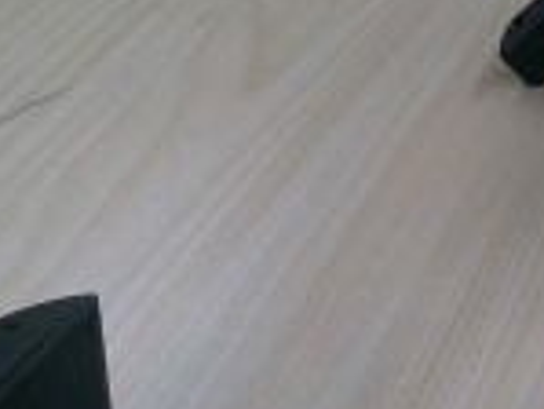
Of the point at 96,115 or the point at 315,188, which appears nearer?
the point at 315,188

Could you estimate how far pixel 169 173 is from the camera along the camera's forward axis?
0.241m

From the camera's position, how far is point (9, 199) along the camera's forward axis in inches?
9.30

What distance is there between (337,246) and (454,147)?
55 millimetres

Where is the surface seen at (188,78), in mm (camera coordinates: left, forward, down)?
(26, 270, -40)

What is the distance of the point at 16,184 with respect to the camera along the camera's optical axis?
0.240m

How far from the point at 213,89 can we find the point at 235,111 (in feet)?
0.042

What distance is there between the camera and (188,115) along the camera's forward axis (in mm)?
258

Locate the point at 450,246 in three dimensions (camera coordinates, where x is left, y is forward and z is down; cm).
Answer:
(-5.0, 21.9, 1.2)

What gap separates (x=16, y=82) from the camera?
0.886ft

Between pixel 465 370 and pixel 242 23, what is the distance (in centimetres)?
15.4

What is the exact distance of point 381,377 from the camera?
0.191 m

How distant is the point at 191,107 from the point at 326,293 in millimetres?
84

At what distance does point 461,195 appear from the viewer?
0.232m

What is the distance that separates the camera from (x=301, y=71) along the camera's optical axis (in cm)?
27.2

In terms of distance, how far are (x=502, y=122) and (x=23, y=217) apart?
0.147 m

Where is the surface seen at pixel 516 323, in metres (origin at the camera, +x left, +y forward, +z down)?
(-0.064, 0.201, 0.031)

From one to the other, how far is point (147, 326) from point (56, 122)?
0.083 metres

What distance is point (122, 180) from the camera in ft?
0.785

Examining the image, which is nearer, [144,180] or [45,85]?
[144,180]
